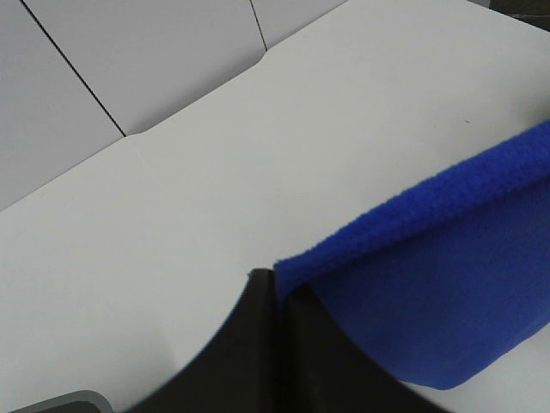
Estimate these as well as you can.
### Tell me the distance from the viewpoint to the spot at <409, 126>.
78 cm.

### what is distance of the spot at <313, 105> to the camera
88 cm.

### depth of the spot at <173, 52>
91 cm.

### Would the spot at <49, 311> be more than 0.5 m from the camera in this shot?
Yes.

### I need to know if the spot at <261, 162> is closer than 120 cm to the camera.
Yes.

